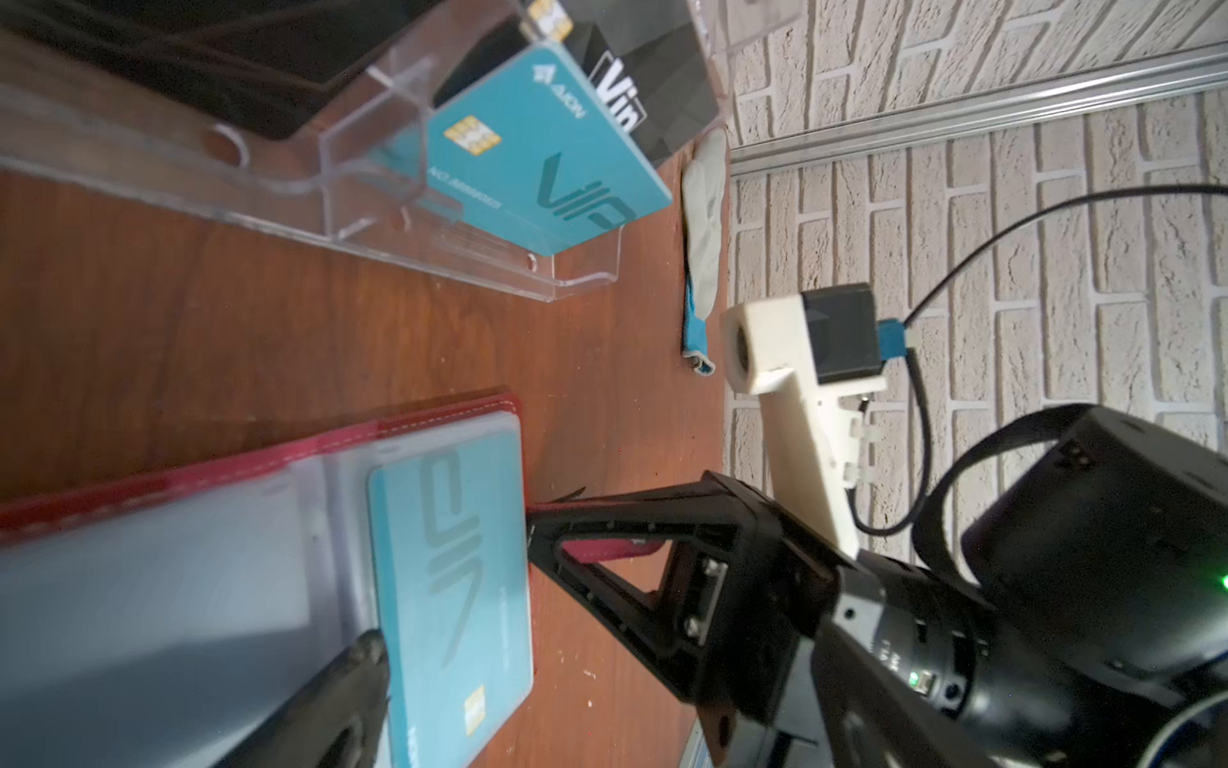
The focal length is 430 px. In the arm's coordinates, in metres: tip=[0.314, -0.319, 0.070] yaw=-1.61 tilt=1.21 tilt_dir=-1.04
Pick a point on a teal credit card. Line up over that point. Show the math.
Teal credit card: at (445, 500)
Where the gripper would land: (432, 612)
Gap right in the image ~ 0.003 m
Gap up in the image ~ 0.027 m
Image right, in the arm's axes = (cos(yaw), sin(yaw)) = (cos(-1.61), sin(-1.61)) = (-0.039, -0.999)
Image up, in the arm's axes = (-sin(yaw), cos(yaw)) = (0.999, -0.039)
Move = gap right * image right + gap up * image up = 0.003 * (-0.039, -0.999) + 0.027 * (0.999, -0.039) = (0.027, -0.004) m
Goal = tip + move = (0.314, -0.319) + (0.027, -0.004) = (0.341, -0.323) m
Length of the move = sqrt(0.027**2 + (-0.004)**2) = 0.027 m
Lined up to begin with (within 0.02 m)? 0.027 >= 0.02, so no
